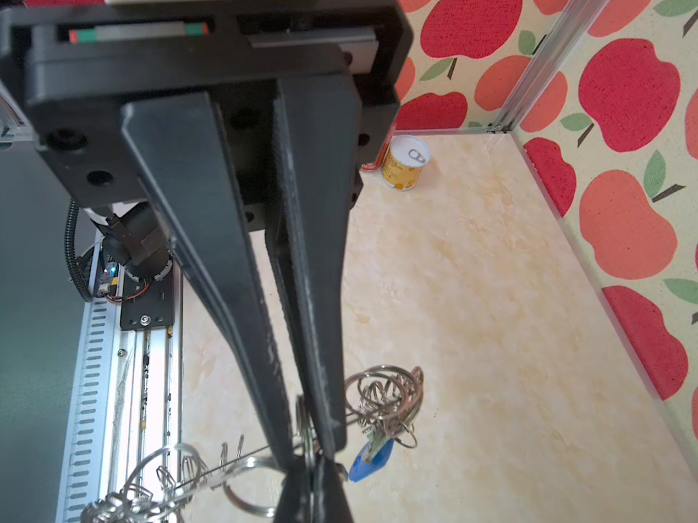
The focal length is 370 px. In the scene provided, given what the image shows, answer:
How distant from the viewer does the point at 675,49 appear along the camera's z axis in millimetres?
608

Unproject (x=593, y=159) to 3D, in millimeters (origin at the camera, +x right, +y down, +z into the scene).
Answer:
(447, -178, 741)

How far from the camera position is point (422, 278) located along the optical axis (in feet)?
2.100

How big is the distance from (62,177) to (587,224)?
2.798 ft

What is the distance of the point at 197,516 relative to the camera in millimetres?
413

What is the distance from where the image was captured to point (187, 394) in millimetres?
470

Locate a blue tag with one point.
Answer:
[371,460]

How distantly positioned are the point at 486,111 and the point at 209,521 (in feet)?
2.989

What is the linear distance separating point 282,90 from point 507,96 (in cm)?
92.7

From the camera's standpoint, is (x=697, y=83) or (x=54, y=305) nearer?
(x=54, y=305)

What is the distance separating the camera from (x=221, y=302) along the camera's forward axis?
7.4cm

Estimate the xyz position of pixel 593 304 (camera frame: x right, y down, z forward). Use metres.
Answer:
(0.418, 0.071, 0.691)

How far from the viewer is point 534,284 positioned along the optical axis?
26.97 inches

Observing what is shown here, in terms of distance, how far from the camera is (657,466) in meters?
0.573

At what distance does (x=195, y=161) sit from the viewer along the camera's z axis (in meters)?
0.074

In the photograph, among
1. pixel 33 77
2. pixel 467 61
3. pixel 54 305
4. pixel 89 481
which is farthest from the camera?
pixel 467 61

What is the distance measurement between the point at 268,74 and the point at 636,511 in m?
0.701

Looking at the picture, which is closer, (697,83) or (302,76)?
(302,76)
